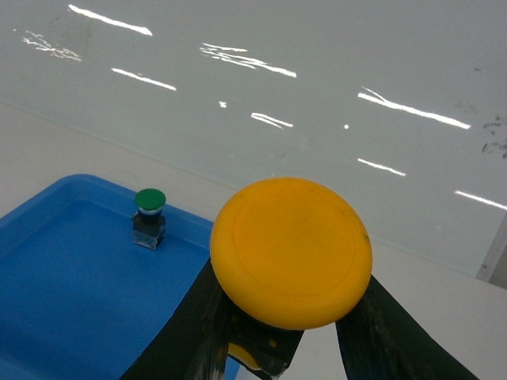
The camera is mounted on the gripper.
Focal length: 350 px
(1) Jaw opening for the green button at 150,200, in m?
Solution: Approx. 0.035 metres.
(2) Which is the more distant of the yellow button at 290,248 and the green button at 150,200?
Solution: The green button.
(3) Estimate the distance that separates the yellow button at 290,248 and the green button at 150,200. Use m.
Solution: Approx. 0.374 metres.
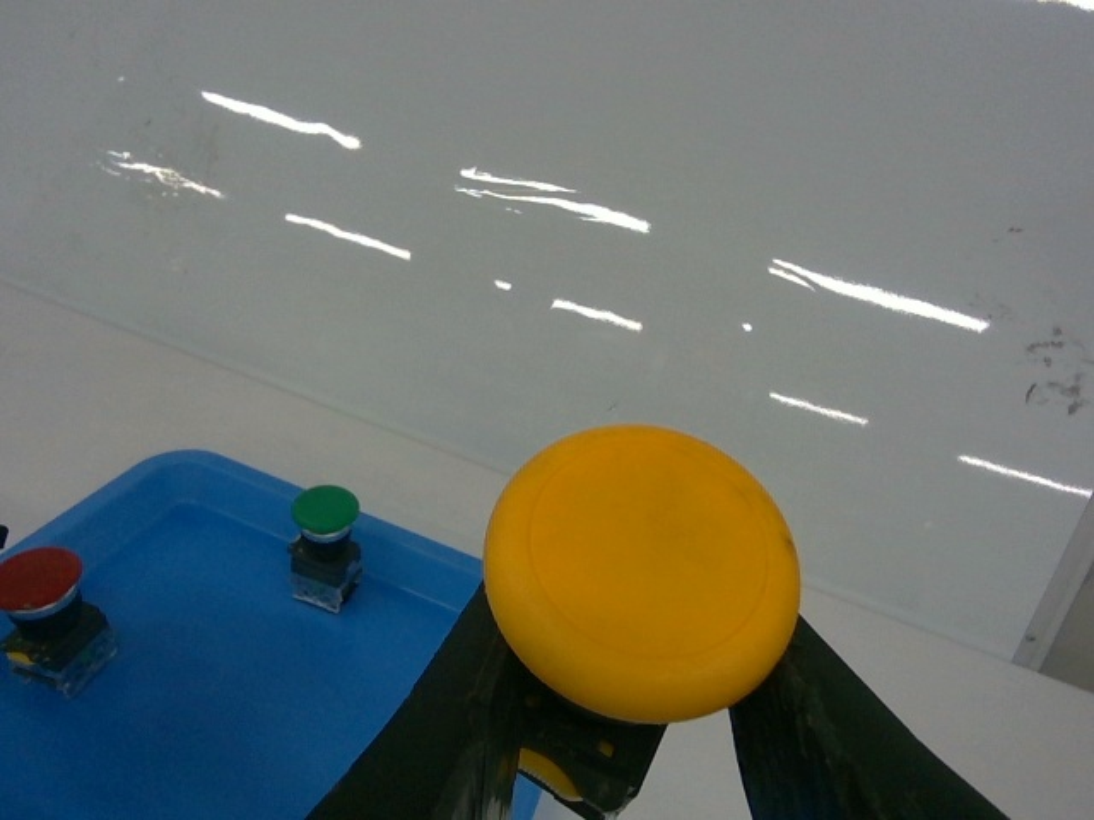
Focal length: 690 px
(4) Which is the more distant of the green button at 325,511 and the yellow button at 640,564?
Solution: The green button.
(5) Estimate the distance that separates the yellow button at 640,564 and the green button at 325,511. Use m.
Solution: Approx. 0.349 metres.
